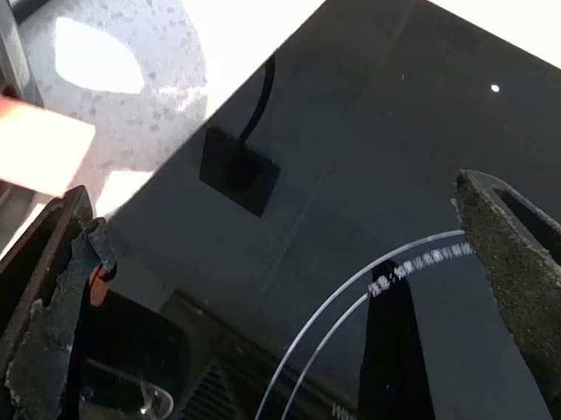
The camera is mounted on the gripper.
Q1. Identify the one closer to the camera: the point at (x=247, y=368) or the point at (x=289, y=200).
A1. the point at (x=247, y=368)

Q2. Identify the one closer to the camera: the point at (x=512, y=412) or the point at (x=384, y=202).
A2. the point at (x=512, y=412)

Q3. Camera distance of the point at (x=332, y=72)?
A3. 19.0 cm

